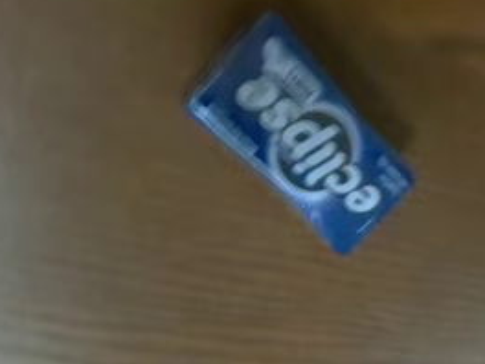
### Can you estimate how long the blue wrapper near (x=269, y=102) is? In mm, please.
close to 75mm

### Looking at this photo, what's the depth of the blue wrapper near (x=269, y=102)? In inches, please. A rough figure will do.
Somewhere near 7in.

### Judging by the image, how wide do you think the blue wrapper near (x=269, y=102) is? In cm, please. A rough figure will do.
Around 4cm across.

